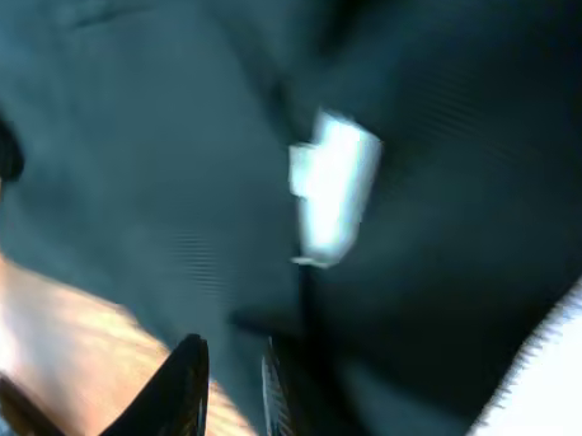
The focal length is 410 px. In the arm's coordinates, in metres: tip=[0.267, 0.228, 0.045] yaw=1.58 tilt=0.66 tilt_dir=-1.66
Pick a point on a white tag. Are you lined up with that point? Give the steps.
White tag: pixel (333, 188)
Going straight down, the gripper lands at: (324, 275)
Error right in the image ~ 0.000 m
Error up in the image ~ 0.028 m
Image right, in the arm's axes = (cos(yaw), sin(yaw)) = (cos(1.58), sin(1.58)) = (-0.009, 1.000)
Image up, in the arm's axes = (-sin(yaw), cos(yaw)) = (-1.000, -0.009)
Move = error right * image right + error up * image up = 0.000 * (-0.009, 1.000) + 0.028 * (-1.000, -0.009) = (-0.028, 0.000) m
Goal = tip + move = (0.267, 0.228) + (-0.028, 0.000) = (0.239, 0.228) m
Length of the move = sqrt((-0.028)**2 + 0.000**2) = 0.028 m
Lined up (within 0.02 m)? 0.028 >= 0.02, so no
